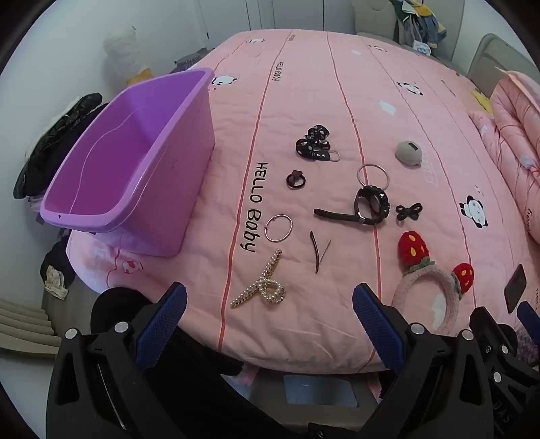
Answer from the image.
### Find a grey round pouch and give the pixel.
<409, 152>

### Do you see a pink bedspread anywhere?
Yes

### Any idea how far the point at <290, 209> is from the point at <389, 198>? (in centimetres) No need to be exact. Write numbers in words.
Twenty-one centimetres

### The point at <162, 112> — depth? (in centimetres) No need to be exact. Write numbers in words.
Thirty-nine centimetres

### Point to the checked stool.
No checked stool in this image

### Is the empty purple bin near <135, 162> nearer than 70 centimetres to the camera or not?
Yes

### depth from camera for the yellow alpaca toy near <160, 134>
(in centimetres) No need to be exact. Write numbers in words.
Yellow alpaca toy not found

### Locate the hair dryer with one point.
Not found

